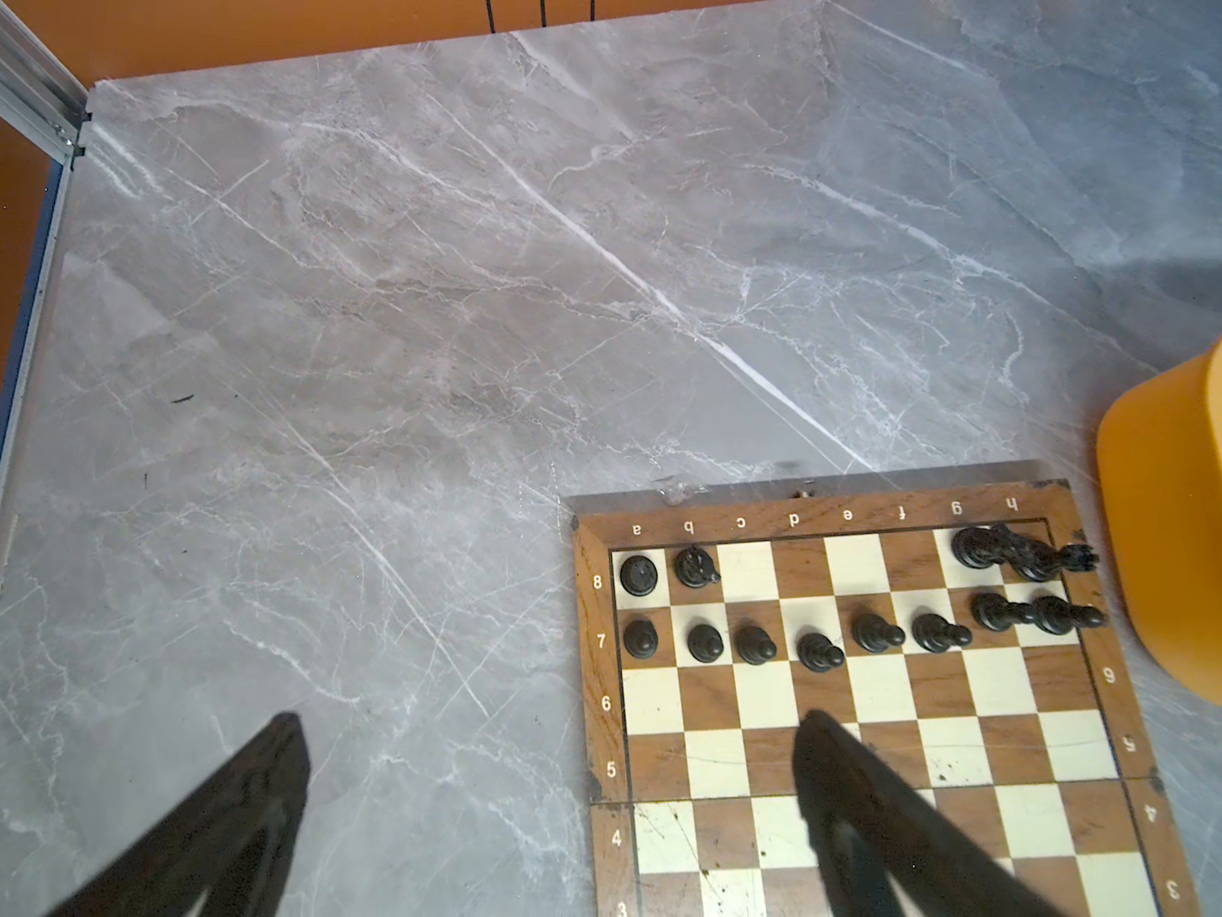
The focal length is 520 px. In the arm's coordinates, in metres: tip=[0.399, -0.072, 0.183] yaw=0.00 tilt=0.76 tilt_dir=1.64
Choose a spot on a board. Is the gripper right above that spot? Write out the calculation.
Board: pixel (1006, 724)
Where the gripper would land: (569, 664)
Offset right in the picture ≈ 0.191 m
Offset up in the picture ≈ -0.021 m
Picture right, in the arm's axes = (cos(yaw), sin(yaw)) = (cos(0.00), sin(0.00)) = (1.000, 0.000)
Picture up, in the arm's axes = (-sin(yaw), cos(yaw)) = (0.000, 1.000)
Move = offset right · picture right + offset up · picture up = 0.191 · (1.000, 0.000) + (-0.021) · (0.000, 1.000) = (0.191, -0.021) m
New position = tip + move = (0.399, -0.072) + (0.191, -0.021) = (0.590, -0.093) m
Distance to move = √(0.191² + (-0.021)²) = 0.192 m
Lined up (within 0.02 m)? 0.192 ≥ 0.02, so no
